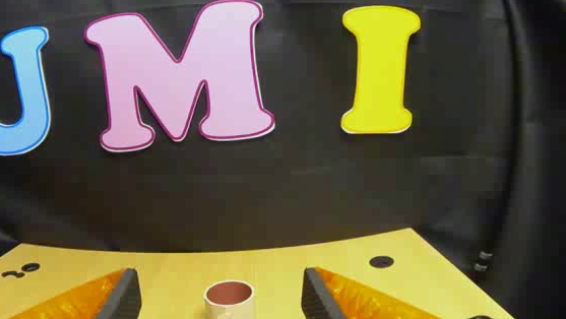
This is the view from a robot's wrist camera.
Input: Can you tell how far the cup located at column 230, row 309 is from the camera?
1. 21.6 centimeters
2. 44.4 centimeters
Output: 2.
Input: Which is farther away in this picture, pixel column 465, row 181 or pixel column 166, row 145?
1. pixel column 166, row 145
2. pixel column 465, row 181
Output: 2.
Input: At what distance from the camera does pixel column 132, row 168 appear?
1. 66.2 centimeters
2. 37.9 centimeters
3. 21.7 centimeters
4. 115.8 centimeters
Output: 1.
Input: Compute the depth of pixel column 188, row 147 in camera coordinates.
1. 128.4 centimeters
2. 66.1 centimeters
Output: 2.
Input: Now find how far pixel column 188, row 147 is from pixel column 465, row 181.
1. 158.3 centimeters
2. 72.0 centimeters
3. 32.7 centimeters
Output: 2.
